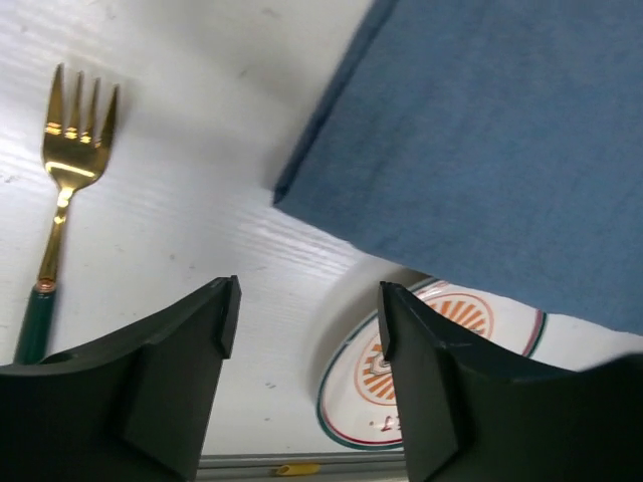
1. Check which of the spot at pixel (212, 21) and the spot at pixel (88, 376) is farther from the camera.
a) the spot at pixel (88, 376)
b) the spot at pixel (212, 21)
b
2. Quick one: depth of the fork at (61, 170)?
a) 10 cm
b) 16 cm
c) 26 cm
b
3. Can you tell me which is farther away, the spot at pixel (541, 79) or the spot at pixel (204, 19)?
a) the spot at pixel (541, 79)
b) the spot at pixel (204, 19)
a
4. Can you tell how far the spot at pixel (31, 208) is from the camera?
a) 17 cm
b) 4 cm
c) 6 cm
d) 10 cm
a
5. How far back from the lens is the spot at pixel (98, 221)?
a) 2 cm
b) 4 cm
c) 18 cm
d) 8 cm
c
6. How far is the spot at pixel (541, 79) located from the fork at (61, 170)?
a) 23 cm
b) 45 cm
a
7. Estimate, in the real 3D scene, the distance from the spot at pixel (212, 21) to the spot at pixel (31, 208).
a) 16 cm
b) 11 cm
b
